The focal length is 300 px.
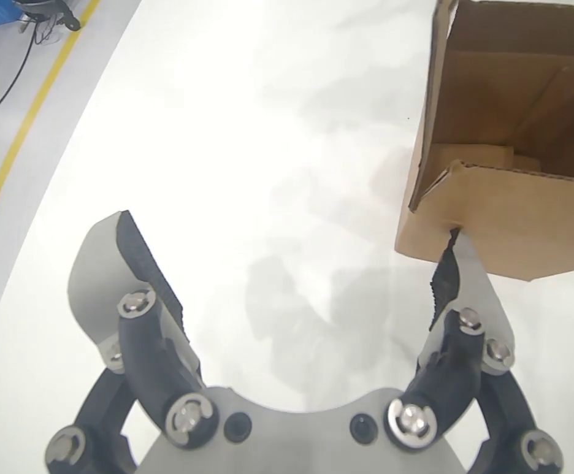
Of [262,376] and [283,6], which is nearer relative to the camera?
[262,376]

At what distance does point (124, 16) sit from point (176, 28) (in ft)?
5.300

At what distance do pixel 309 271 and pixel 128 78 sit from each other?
0.282 meters

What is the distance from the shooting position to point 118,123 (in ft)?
0.938

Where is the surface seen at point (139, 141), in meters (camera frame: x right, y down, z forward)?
(-0.137, -0.088, 0.272)

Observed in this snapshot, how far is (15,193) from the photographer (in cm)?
134.2

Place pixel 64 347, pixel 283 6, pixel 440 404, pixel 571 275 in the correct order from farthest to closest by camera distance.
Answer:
pixel 283 6 → pixel 64 347 → pixel 571 275 → pixel 440 404

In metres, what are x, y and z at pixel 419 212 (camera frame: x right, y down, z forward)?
(0.054, -0.010, 0.116)

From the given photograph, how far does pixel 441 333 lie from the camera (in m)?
0.080

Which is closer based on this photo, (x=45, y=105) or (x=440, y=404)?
(x=440, y=404)

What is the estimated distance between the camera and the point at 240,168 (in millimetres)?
234

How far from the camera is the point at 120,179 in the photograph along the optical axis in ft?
0.872

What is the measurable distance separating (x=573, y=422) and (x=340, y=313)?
0.444ft

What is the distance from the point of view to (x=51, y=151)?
4.361ft

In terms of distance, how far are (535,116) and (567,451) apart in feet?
0.571

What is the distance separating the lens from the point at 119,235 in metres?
0.095

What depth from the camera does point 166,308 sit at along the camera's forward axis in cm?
8.7
